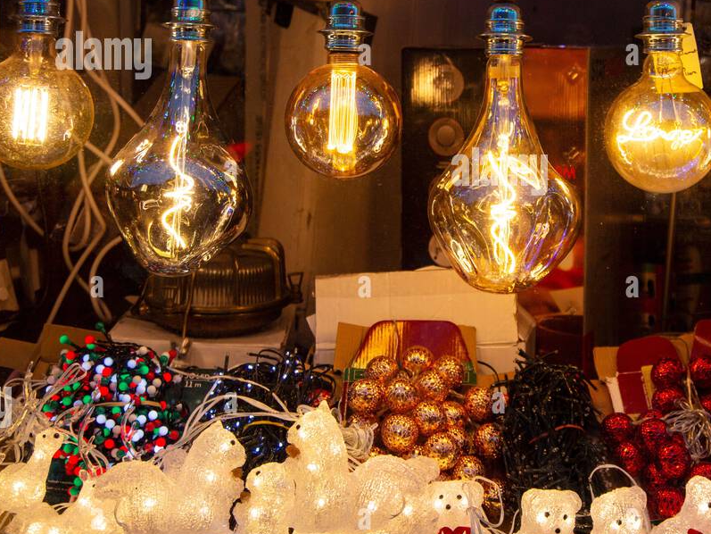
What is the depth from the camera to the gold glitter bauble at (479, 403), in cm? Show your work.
Opposite edges: (478, 386), (478, 424)
Actual size across the view: about 8.2 cm
Size in the image = 424 - 386 = 38 px
Focal length: about 1000 px
Depth = focal length * actual size / size in the image = 1000 * 8.2 / 38 = 215.8 cm
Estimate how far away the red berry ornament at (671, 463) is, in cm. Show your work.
Opposite edges: (673, 439), (673, 481)
Actual size across the view: about 8.5 cm
Size in the image = 481 - 439 = 42 px
Depth = focal length * actual size / size in the image = 1000 * 8.5 / 42 = 202.4 cm
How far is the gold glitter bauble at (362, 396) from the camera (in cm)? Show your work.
Opposite edges: (365, 377), (365, 415)
Actual size across the view: about 8.2 cm
Size in the image = 415 - 377 = 38 px
Depth = focal length * actual size / size in the image = 1000 * 8.2 / 38 = 215.8 cm
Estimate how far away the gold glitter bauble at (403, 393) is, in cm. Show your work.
Opposite edges: (401, 377), (401, 413)
Actual size across the view: about 7.7 cm
Size in the image = 413 - 377 = 36 px
Depth = focal length * actual size / size in the image = 1000 * 7.7 / 36 = 213.9 cm
